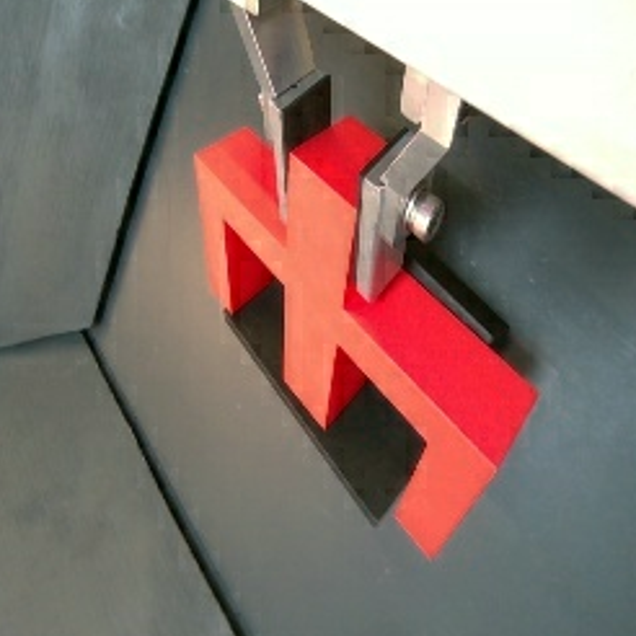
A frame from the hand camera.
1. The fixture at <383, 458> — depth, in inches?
Roughly 7.7 inches from the viewpoint.
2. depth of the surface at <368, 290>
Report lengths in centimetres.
13.6 centimetres or so.
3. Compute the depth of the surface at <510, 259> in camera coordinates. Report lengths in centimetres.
Somewhere near 18.4 centimetres.
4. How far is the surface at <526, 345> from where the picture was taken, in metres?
It's 0.182 metres away.
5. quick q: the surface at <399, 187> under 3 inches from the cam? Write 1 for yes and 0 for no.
0
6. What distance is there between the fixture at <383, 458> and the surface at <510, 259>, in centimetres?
Approximately 9.1 centimetres.
